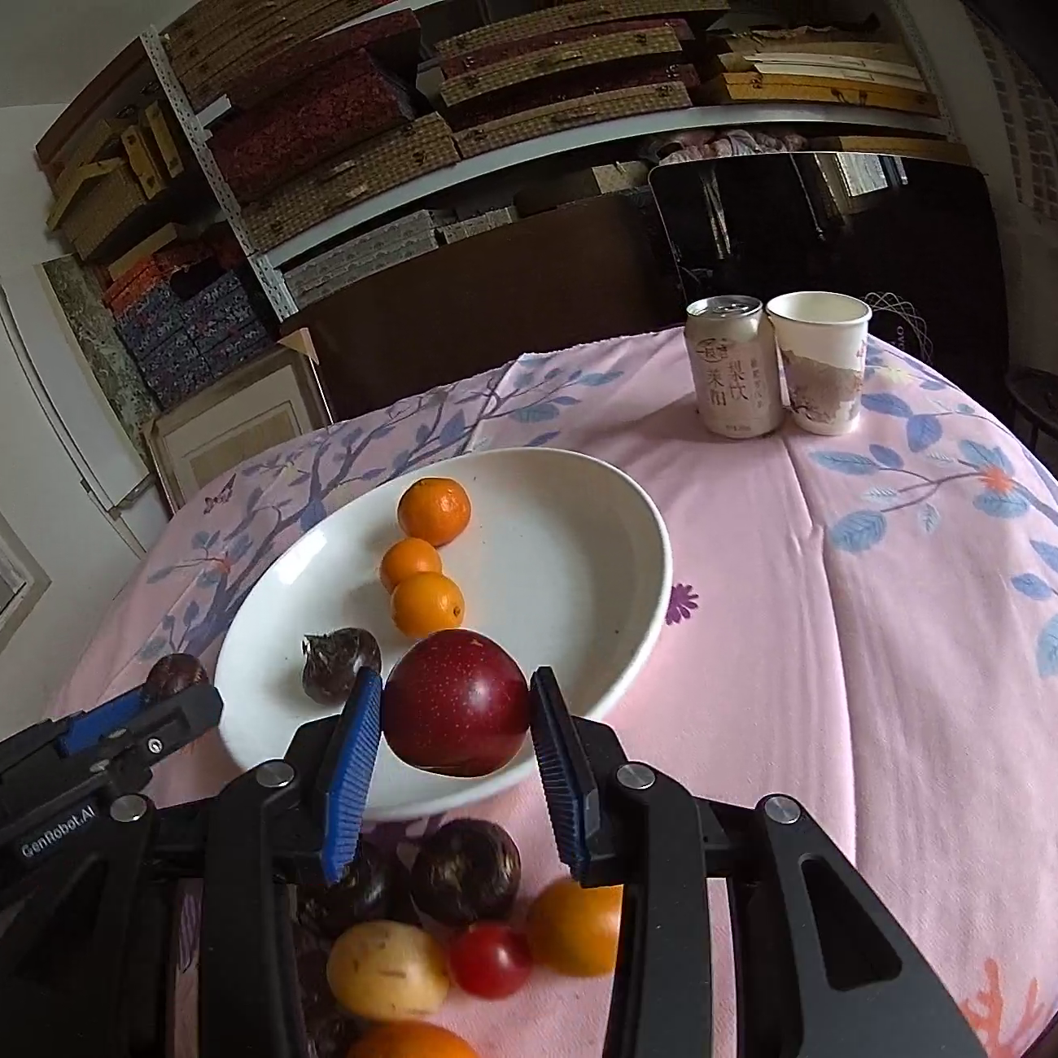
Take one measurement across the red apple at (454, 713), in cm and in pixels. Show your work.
Real size ≈ 3.6 cm
Edge pixels: (443, 774), (471, 631)
Size in pixels = √((471 - 443)² + (774 - 631)²) = 146 px
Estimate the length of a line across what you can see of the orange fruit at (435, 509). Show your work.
Real size ≈ 4.4 cm
Edge pixels: (402, 496), (468, 522)
Size in pixels = √((468 - 402)² + (522 - 496)²) = 71 px
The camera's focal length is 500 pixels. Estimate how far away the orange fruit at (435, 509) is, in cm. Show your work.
Depth = focal length × real size / size in pixels = 500 × 4.4 / 71 = 31.0 cm
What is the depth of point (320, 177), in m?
0.858
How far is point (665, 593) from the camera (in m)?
0.189
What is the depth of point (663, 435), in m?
0.338
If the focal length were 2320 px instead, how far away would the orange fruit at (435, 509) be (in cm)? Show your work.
Depth = focal length × real size / size in pixels = 2320 × 4.4 / 71 = 143.8 cm
